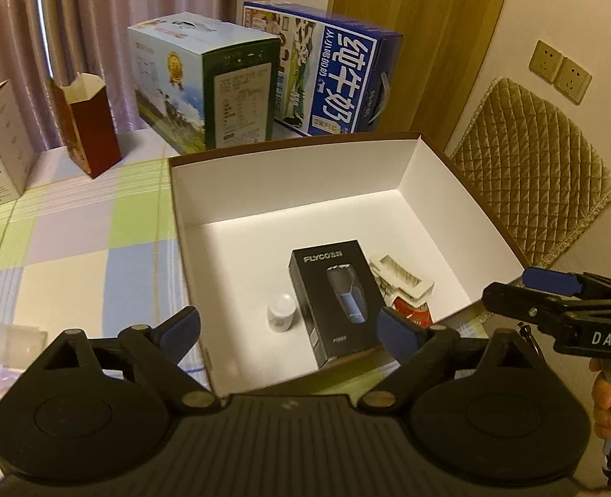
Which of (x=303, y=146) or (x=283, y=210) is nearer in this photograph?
(x=303, y=146)

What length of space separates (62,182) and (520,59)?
41.82 inches

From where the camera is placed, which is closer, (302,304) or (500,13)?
(302,304)

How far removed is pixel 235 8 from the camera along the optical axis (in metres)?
0.96

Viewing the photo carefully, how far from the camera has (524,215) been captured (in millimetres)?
624

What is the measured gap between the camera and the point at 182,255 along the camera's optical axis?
23.4cm

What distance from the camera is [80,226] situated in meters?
0.36

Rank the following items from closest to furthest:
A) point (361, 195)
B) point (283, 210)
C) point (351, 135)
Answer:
1. point (351, 135)
2. point (283, 210)
3. point (361, 195)

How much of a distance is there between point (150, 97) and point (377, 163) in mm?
396

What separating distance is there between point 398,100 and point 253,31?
0.45 meters

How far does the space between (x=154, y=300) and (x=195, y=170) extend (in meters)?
0.16

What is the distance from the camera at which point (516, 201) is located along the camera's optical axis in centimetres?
64.2

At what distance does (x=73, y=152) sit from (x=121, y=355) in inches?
19.40

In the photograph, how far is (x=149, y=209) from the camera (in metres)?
0.40

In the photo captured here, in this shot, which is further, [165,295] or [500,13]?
[500,13]

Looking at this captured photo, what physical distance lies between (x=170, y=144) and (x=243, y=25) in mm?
266

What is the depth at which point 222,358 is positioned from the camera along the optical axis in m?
0.30

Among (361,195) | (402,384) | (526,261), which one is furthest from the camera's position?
(361,195)

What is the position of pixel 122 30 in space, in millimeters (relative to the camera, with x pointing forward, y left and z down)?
(834, 718, -861)

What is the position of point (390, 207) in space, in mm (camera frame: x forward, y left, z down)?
(466, -132, -62)

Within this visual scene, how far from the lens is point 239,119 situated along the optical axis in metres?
0.40

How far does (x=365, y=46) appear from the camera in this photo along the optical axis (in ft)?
1.20

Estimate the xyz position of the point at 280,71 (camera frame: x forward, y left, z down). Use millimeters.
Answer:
(484, 42, -313)
